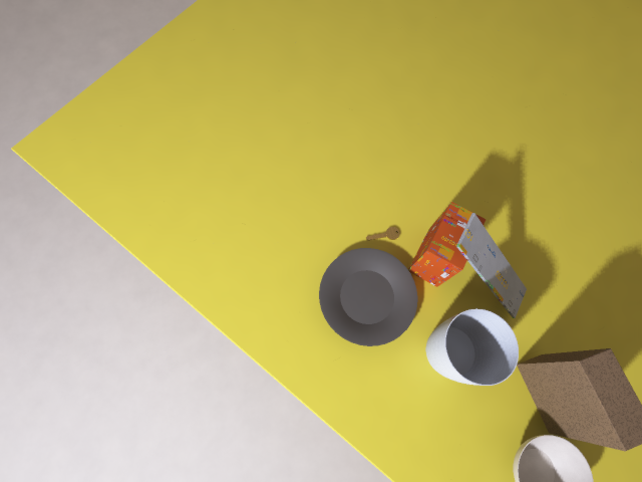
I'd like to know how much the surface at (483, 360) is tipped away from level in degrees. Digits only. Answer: 82
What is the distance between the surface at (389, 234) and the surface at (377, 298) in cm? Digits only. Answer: 10.6
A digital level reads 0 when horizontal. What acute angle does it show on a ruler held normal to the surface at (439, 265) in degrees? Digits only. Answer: 0
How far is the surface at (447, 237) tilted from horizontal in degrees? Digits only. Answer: 0
